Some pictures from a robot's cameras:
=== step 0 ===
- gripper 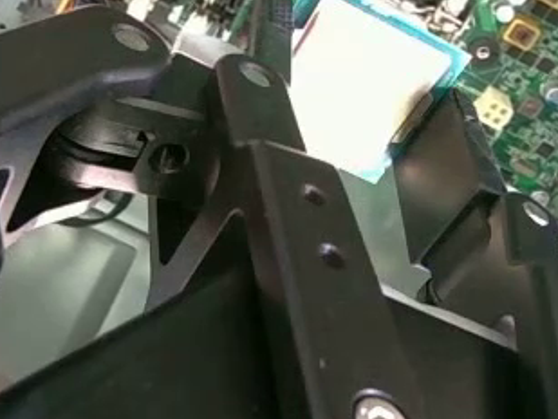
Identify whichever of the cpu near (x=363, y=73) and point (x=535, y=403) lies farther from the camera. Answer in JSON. {"answer": "cpu near (x=363, y=73)"}
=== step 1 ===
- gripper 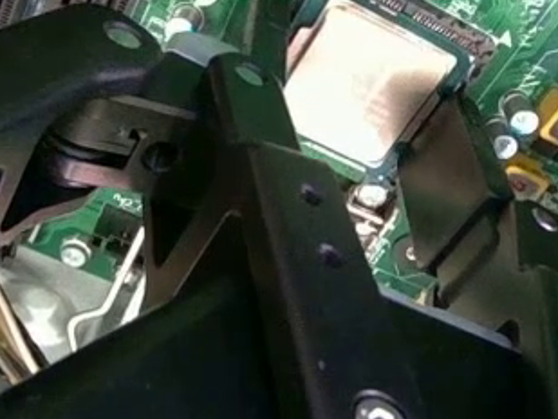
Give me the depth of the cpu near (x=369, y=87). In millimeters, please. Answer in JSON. {"answer_mm": 150}
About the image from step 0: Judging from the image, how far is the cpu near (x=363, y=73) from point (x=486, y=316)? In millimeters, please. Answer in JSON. {"answer_mm": 64}
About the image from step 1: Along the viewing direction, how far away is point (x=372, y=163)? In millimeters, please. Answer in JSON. {"answer_mm": 162}
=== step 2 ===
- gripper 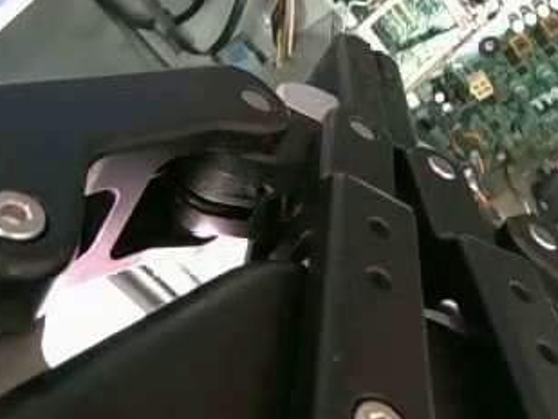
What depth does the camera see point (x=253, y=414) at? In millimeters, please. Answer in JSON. {"answer_mm": 70}
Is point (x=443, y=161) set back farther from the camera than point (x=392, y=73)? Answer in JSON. {"answer": false}
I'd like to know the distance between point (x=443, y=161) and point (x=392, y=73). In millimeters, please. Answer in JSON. {"answer_mm": 31}
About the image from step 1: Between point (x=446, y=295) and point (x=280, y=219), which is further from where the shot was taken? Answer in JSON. {"answer": "point (x=446, y=295)"}
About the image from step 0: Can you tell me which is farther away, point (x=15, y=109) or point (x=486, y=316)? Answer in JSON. {"answer": "point (x=486, y=316)"}
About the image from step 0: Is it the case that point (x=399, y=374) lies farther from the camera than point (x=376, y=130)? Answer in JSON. {"answer": false}
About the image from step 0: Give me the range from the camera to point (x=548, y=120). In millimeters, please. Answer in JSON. {"answer_mm": 273}
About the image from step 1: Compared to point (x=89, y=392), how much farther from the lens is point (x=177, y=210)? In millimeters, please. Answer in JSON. {"answer_mm": 47}
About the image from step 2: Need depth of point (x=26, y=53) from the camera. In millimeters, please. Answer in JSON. {"answer_mm": 411}
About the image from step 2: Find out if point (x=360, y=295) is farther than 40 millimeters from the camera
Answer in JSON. {"answer": true}
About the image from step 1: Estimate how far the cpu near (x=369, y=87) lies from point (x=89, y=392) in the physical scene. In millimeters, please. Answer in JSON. {"answer_mm": 102}
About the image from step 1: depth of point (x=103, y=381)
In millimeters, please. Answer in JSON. {"answer_mm": 65}
